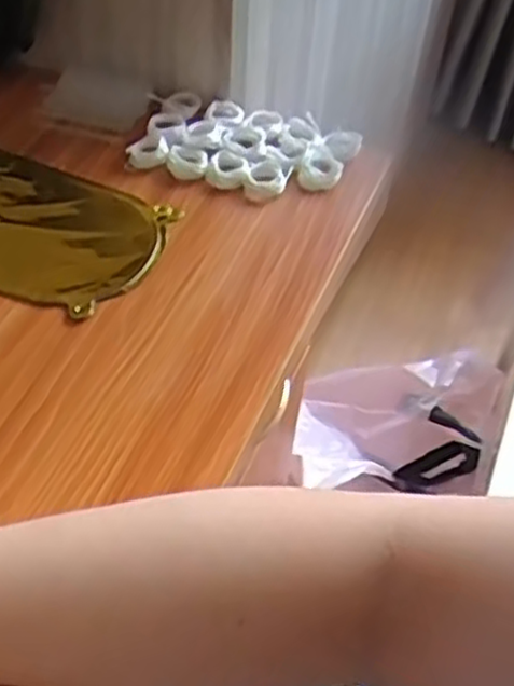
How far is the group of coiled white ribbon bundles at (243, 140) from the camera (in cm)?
59.7
